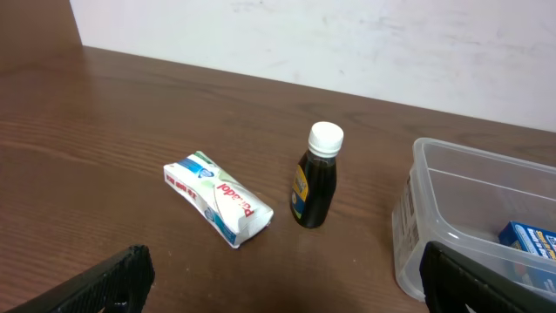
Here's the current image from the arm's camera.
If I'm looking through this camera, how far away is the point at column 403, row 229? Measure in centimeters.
Approximately 26.4 centimeters
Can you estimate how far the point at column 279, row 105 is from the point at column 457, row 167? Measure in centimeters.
Approximately 30.9 centimeters
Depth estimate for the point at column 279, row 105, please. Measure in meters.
Approximately 0.515 meters
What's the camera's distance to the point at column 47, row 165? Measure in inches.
Approximately 13.1 inches
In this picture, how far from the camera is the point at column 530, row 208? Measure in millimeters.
Approximately 291 millimeters
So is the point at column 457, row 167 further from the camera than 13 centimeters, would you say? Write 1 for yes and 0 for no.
1
